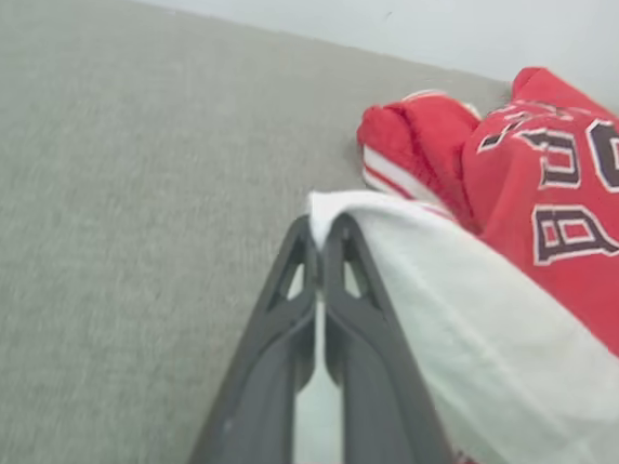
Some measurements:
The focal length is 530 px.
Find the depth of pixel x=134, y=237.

21.2 centimeters.

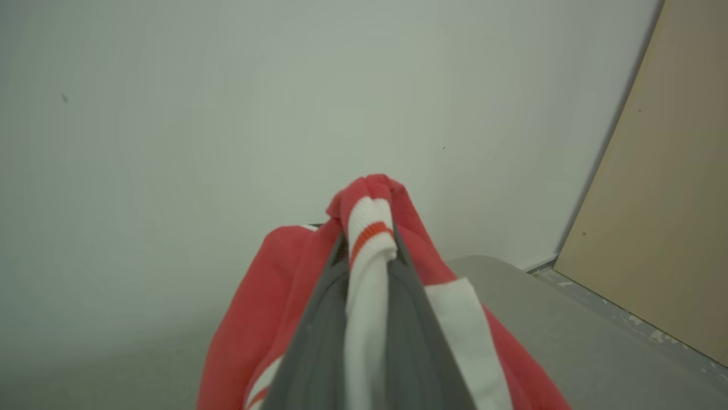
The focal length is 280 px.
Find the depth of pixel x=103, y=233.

32.9 centimeters.

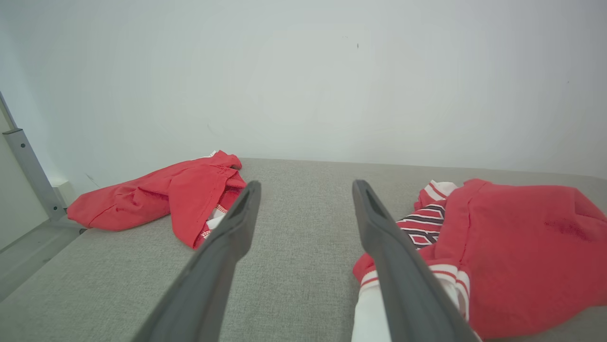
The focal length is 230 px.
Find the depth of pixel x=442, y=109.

61.4 centimeters.

